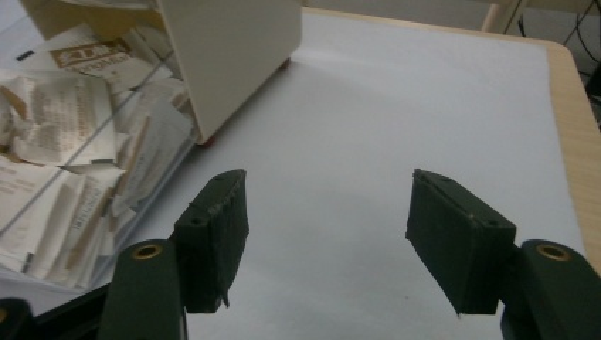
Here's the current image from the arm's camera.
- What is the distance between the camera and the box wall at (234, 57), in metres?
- 0.21 metres
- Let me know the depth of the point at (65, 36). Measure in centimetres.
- 20 centimetres
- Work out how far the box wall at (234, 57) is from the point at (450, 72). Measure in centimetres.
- 21 centimetres
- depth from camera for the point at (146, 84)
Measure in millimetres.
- 193 millimetres
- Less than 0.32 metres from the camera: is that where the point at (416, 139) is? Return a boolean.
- true
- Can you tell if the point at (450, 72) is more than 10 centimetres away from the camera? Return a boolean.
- true
